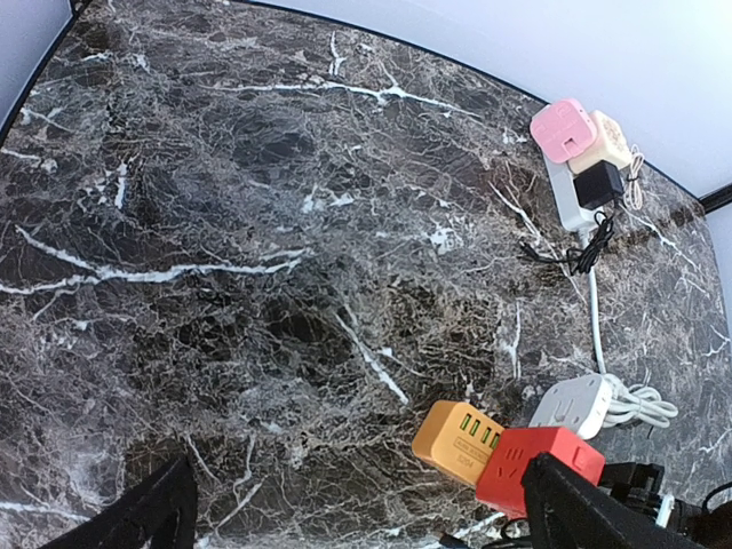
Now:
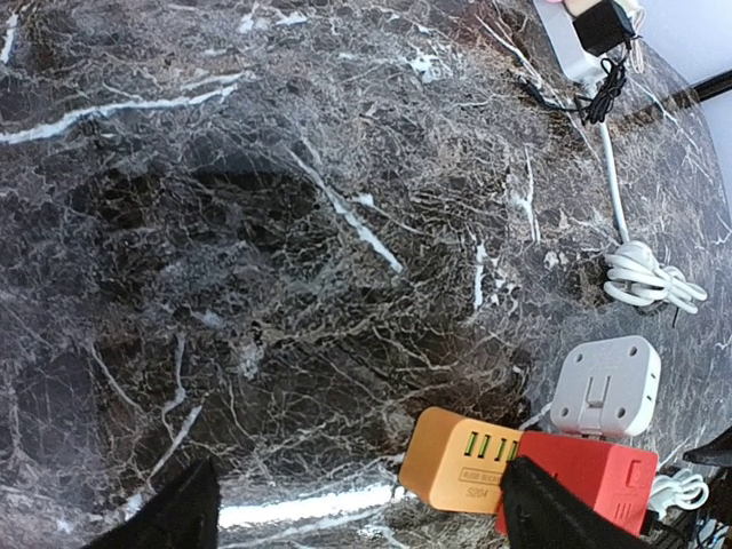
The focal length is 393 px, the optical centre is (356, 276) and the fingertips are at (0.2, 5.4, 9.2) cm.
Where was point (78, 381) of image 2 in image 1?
[175, 458]
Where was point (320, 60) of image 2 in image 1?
[362, 238]
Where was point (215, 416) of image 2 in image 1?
[270, 491]
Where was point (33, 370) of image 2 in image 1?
[141, 446]
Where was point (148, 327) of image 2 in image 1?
[230, 429]
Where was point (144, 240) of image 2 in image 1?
[231, 371]
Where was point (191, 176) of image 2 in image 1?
[266, 329]
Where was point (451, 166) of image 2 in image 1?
[453, 324]
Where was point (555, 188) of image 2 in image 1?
[539, 333]
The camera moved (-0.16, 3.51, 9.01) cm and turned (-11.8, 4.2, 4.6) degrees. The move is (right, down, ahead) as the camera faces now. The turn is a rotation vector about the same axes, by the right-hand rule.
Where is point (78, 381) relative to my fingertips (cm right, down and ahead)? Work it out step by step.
In image 1: (175, 458)
Lens distortion: too large to triangulate
Estimated depth ≈ 14.2 cm
Right of the camera ≈ -12.5 cm
Down from the camera ≈ 4.7 cm
From the fingertips = (right, down, depth) − fingertips = (-12.5, 4.7, 14.2) − (0.2, 5.4, 9.2) = (-12.7, -0.7, 5.0) cm
If I closed now, would that point be between the fingertips? no
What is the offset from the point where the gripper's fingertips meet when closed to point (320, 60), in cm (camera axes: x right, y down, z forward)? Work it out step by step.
In image 1: (362, 238)
Lens distortion: too large to triangulate
Estimated depth ≈ 20.5 cm
Right of the camera ≈ -2.1 cm
Down from the camera ≈ -12.6 cm
From the fingertips = (right, down, depth) − fingertips = (-2.1, -12.6, 20.5) − (0.2, 5.4, 9.2) = (-2.3, -18.0, 11.3) cm
If I closed now, would that point be between the fingertips? no
